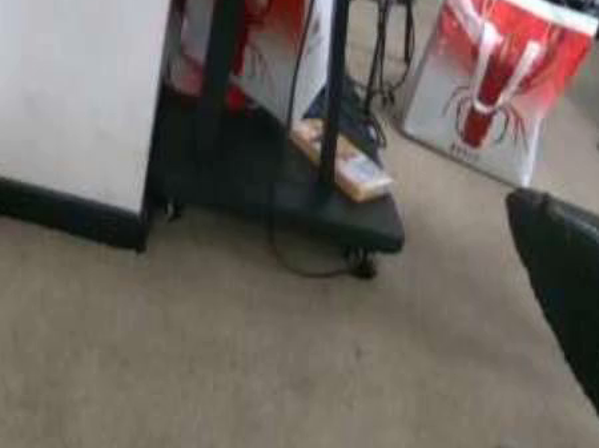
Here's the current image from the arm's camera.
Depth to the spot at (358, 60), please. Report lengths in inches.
About 72.8 inches.
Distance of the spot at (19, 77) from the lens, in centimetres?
About 80.8 centimetres.
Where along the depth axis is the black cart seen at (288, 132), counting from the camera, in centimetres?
About 114.3 centimetres.
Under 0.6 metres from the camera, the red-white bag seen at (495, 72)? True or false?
False.
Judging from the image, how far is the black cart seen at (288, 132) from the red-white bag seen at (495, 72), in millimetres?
About 518 millimetres.
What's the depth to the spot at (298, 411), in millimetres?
About 828 millimetres.
